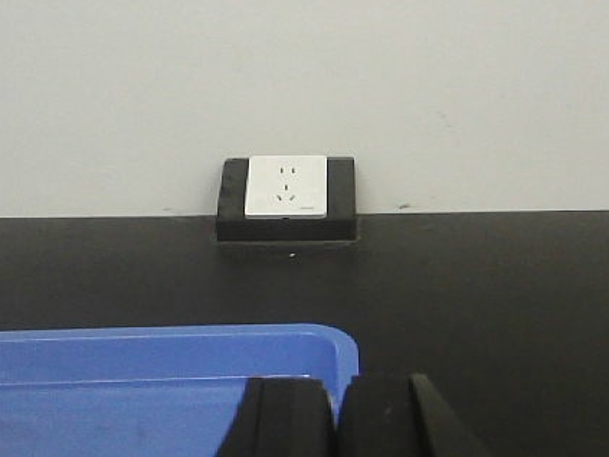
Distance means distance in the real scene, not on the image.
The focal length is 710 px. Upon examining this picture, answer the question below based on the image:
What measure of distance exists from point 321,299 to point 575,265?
24.3 cm

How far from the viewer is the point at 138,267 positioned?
2.275 ft

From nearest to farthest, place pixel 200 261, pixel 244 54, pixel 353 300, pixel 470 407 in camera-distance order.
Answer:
1. pixel 470 407
2. pixel 353 300
3. pixel 200 261
4. pixel 244 54

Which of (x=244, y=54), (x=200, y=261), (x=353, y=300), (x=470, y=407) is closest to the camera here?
(x=470, y=407)

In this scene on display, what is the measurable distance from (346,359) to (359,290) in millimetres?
171

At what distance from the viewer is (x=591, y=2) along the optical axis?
737 millimetres

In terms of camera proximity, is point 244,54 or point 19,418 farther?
point 244,54

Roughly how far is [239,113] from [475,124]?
262 mm

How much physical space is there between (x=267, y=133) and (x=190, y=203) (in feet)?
0.405

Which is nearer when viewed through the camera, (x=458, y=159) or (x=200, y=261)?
(x=200, y=261)

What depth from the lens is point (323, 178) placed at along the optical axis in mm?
771

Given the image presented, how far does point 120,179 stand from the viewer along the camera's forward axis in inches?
32.64

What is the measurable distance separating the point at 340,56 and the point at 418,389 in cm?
69.6

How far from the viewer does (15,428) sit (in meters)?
0.447

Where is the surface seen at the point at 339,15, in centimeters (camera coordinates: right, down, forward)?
(3.6, -22.5, 75.6)

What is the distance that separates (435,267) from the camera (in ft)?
2.182

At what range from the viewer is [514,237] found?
2.399 ft

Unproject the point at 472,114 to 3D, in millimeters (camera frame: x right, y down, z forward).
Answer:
(186, -126, 782)

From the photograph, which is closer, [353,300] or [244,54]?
[353,300]

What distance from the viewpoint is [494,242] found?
2.352 feet

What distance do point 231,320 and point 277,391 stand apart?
480 mm

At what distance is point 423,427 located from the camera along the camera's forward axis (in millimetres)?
97

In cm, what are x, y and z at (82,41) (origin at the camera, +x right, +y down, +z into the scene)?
(-23.7, -20.1, 78.3)
